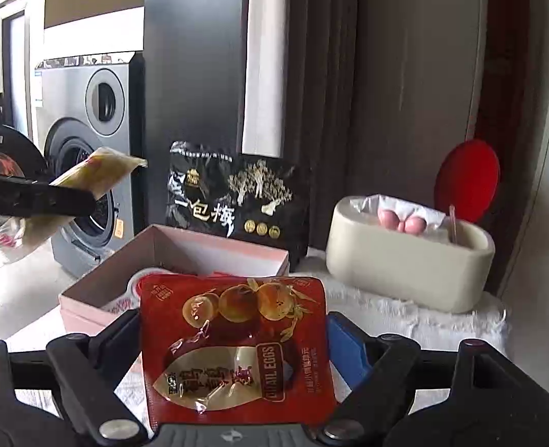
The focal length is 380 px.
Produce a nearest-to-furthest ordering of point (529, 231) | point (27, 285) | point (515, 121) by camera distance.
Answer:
point (529, 231)
point (515, 121)
point (27, 285)

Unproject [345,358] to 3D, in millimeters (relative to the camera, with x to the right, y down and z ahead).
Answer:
(22, 40, 107)

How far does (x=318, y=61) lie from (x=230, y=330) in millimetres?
657

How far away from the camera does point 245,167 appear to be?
54.7 centimetres

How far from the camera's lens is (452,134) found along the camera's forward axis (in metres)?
0.808

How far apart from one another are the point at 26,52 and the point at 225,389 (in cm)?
164.6

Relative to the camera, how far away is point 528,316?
0.928 metres

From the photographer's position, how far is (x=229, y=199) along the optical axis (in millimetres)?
571

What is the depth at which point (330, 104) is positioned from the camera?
2.470ft

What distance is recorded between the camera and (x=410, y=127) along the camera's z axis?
32.93 inches

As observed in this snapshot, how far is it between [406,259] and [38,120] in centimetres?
128.8

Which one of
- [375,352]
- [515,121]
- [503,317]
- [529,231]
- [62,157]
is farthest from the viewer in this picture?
[62,157]

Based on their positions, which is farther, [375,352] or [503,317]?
[503,317]

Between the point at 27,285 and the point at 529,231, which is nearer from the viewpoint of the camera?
the point at 529,231

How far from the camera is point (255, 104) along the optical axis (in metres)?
0.620

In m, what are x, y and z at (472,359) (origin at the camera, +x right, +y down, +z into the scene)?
(0.047, 0.031, 0.076)

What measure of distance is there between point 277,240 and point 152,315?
0.433 m

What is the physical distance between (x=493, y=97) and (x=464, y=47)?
42.0cm

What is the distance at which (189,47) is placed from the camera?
2.397 ft

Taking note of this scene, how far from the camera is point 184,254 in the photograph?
50.6cm

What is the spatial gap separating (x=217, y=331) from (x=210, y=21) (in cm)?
72.0

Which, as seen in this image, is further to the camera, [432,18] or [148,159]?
[148,159]

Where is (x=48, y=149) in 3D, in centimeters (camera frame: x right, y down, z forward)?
(-79.4, -26.8, 116.1)
